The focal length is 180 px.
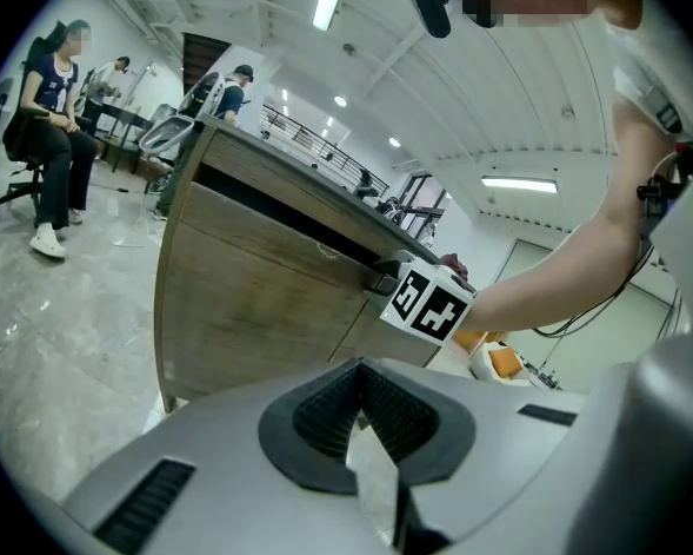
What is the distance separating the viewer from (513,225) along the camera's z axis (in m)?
2.81

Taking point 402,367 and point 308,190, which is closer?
point 402,367

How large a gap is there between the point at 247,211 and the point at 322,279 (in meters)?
0.17

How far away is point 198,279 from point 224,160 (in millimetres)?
190

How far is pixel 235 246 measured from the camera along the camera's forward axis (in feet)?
0.82

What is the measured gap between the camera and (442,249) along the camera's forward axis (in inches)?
167.03

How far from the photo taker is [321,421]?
0.239 ft

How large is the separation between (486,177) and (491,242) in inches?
70.09

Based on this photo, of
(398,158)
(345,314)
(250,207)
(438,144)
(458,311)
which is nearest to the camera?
(458,311)

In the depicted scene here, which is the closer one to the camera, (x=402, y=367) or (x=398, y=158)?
(x=402, y=367)

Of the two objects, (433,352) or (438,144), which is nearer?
(433,352)

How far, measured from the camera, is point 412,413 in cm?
6.4

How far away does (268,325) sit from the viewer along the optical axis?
0.33m

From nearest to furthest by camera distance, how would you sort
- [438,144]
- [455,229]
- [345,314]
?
[345,314] → [438,144] → [455,229]

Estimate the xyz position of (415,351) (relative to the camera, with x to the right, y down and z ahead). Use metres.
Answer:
(0.218, 0.238, 0.520)

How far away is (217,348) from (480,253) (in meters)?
4.52

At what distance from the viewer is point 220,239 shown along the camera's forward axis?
9.37 inches

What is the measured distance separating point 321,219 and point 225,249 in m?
0.16

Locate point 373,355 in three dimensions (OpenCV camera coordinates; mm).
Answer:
(72, 212, 459)

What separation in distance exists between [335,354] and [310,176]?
38.0 centimetres

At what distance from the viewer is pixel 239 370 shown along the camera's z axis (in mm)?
350

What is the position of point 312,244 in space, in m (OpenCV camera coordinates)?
(-0.057, -0.054, 0.287)

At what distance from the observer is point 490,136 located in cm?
153.8
